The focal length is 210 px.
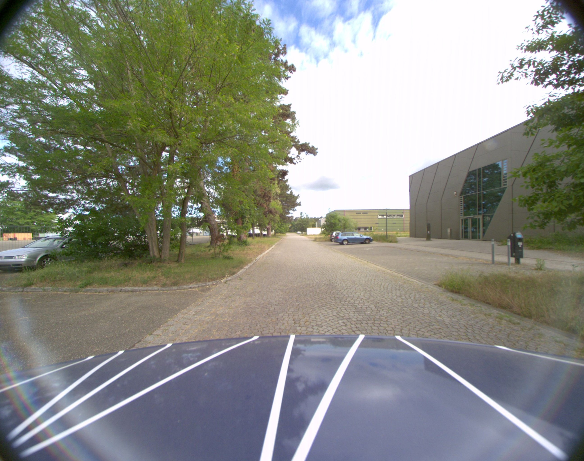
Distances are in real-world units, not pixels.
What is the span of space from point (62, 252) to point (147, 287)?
7178 mm

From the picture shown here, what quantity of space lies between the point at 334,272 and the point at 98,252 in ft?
31.1

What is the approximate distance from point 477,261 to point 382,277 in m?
6.38

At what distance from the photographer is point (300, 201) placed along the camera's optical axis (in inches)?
1917

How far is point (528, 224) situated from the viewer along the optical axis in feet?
14.5

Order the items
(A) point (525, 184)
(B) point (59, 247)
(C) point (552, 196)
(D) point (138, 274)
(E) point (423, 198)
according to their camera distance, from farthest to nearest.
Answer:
(E) point (423, 198) → (B) point (59, 247) → (D) point (138, 274) → (C) point (552, 196) → (A) point (525, 184)

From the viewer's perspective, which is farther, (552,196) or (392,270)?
(392,270)

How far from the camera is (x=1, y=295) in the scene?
18.5ft

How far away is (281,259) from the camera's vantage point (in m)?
13.0

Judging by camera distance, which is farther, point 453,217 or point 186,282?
point 453,217

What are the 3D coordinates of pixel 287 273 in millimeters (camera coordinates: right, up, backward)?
(-245, -1656, -8332)

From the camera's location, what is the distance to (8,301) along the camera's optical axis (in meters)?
5.42

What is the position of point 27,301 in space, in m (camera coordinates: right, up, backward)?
(-6.90, -1.78, -5.32)

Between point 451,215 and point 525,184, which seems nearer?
point 525,184

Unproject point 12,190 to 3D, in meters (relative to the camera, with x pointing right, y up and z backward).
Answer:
(-9.19, 1.39, -6.71)

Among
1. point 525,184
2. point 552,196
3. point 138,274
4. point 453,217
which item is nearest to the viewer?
point 525,184

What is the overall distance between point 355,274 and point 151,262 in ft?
26.5

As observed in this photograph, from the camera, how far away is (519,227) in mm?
17136

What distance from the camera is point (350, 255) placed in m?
14.8

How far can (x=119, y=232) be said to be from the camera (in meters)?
8.06

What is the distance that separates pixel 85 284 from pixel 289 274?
20.3 feet

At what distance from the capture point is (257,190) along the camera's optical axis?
13.6 m

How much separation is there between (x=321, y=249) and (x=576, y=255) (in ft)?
48.0
